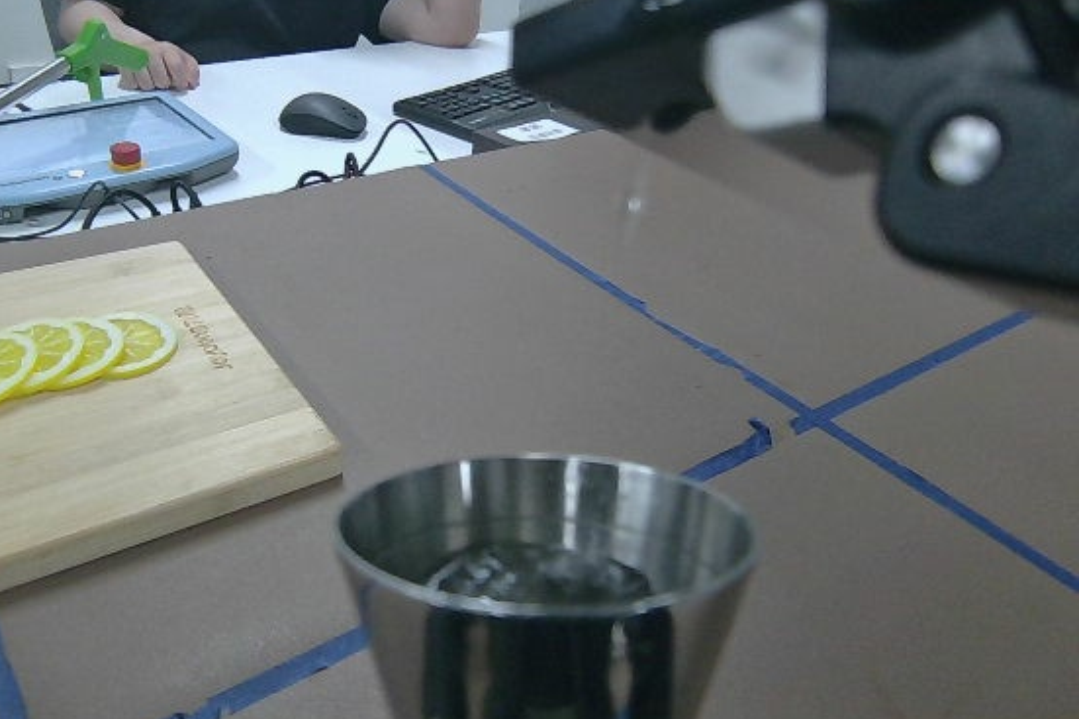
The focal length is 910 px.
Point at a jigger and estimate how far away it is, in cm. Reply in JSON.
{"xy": [545, 618], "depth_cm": 9.0}
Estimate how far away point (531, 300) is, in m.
0.580
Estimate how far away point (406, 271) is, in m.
0.603
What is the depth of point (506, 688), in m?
0.093
